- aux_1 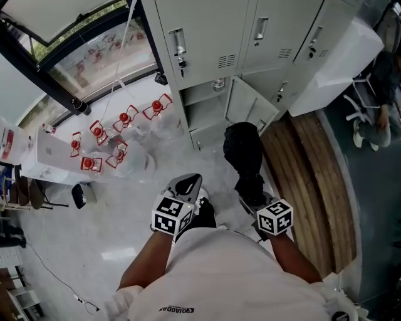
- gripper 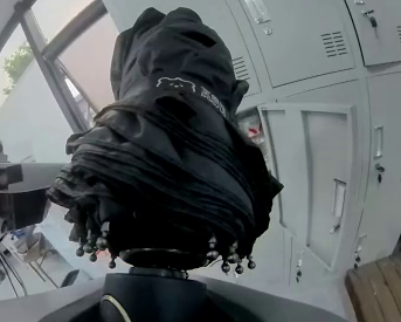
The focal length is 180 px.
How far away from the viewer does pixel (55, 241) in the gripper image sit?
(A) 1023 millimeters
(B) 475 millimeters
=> A
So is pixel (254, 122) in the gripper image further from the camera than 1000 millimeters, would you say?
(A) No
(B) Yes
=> A
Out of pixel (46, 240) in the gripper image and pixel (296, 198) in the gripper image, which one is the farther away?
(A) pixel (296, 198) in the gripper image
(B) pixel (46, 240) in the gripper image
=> B
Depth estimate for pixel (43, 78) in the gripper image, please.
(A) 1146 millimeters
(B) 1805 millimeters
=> A
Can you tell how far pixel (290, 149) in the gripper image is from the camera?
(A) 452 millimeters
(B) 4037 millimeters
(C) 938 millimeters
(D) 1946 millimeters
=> A
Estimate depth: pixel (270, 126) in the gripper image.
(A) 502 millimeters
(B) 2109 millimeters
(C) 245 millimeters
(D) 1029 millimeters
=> A
